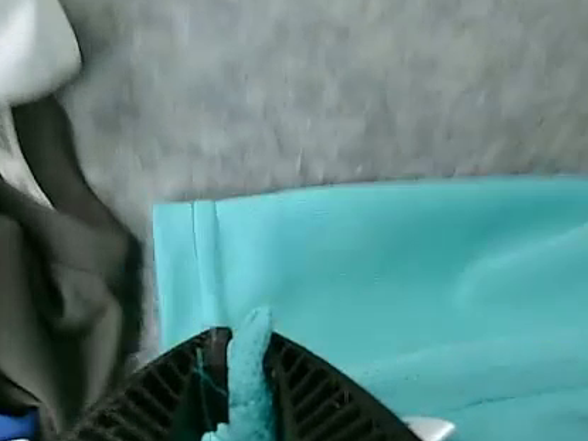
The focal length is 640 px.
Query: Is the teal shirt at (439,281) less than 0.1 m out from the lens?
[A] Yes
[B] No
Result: [B] No
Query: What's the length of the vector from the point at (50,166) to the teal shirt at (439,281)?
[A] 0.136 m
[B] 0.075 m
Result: [A] 0.136 m
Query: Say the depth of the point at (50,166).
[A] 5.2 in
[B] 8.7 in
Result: [B] 8.7 in
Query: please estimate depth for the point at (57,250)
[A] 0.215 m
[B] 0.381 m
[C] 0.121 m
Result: [A] 0.215 m
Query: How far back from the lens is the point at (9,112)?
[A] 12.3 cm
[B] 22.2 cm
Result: [B] 22.2 cm
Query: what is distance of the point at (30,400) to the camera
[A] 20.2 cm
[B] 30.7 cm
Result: [A] 20.2 cm
